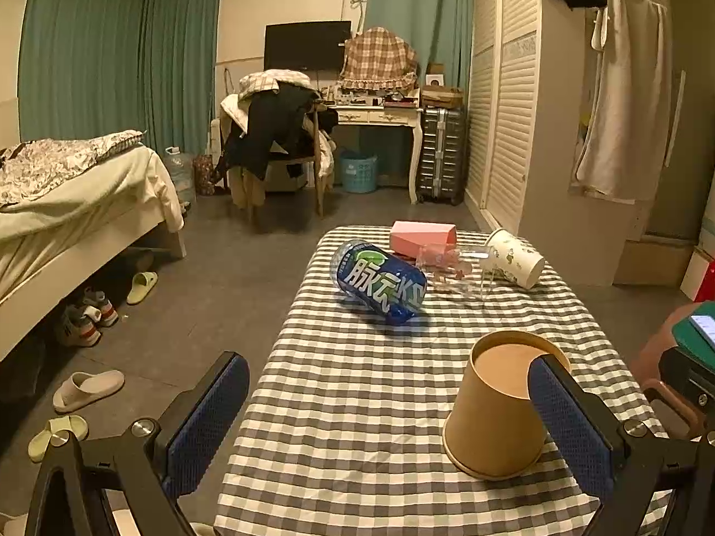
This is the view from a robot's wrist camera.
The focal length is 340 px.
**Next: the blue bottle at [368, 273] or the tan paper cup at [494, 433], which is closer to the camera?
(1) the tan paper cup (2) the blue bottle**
1

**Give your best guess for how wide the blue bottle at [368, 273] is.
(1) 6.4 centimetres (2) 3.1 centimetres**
1

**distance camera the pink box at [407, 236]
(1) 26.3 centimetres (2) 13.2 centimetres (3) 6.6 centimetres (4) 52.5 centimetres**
4

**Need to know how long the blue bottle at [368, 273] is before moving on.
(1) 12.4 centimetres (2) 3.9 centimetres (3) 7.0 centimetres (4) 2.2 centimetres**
1

